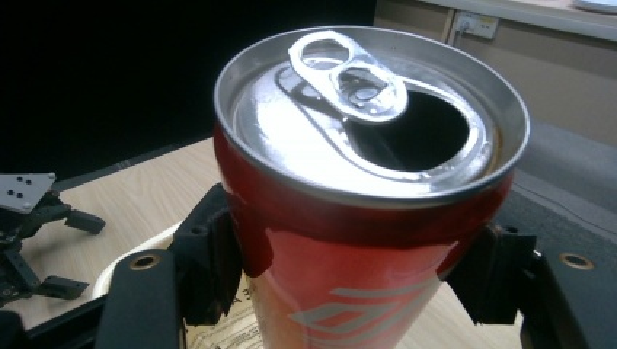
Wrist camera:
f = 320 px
(1) Distance of pixel (544, 85) from the lens?
Solution: Looks like 50.1 in.
(2) Tell me how far into the scene pixel (395, 42) sits, measured from the camera.
Solution: Looks like 3.7 in.
(3) So how far is pixel (544, 85) from pixel (397, 275)?
Solution: Best guess: 62.3 in.
(4) Depth estimate for pixel (597, 154), please.
Solution: 67.8 in or so.
(5) Which of pixel (197, 151) and pixel (397, 275) is the camera farther from?
Solution: Pixel (197, 151).
